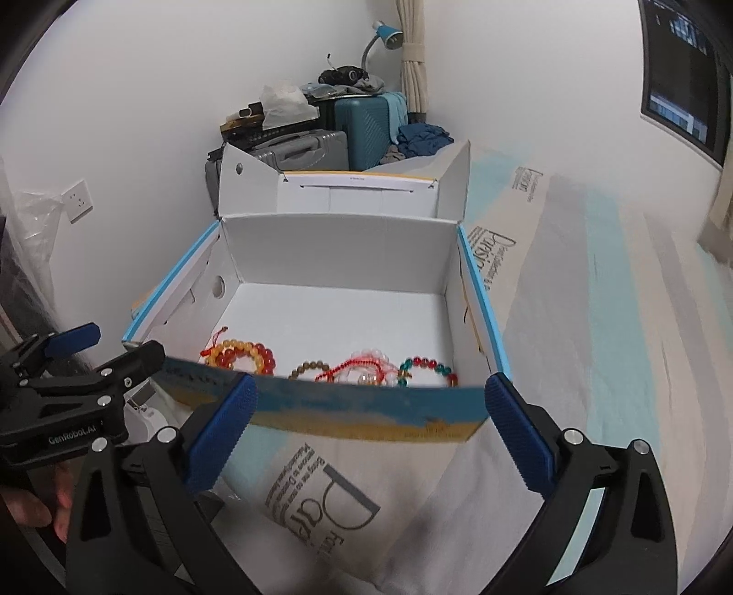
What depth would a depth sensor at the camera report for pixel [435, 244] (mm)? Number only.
361
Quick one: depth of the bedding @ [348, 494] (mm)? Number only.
215
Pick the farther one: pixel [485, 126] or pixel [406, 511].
pixel [485, 126]
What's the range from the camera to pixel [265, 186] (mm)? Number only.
494
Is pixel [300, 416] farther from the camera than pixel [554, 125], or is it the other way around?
pixel [554, 125]
